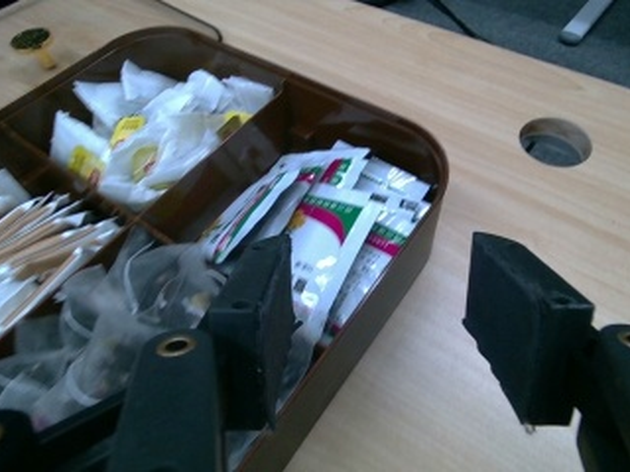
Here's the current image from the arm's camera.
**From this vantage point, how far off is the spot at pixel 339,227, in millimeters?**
215 mm

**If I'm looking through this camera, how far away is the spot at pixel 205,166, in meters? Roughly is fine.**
0.25 m

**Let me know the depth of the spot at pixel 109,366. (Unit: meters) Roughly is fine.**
0.17 m

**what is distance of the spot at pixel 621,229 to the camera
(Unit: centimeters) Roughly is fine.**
25 cm

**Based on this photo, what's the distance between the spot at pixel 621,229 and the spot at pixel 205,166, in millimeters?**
254 mm

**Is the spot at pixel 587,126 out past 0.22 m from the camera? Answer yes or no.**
yes

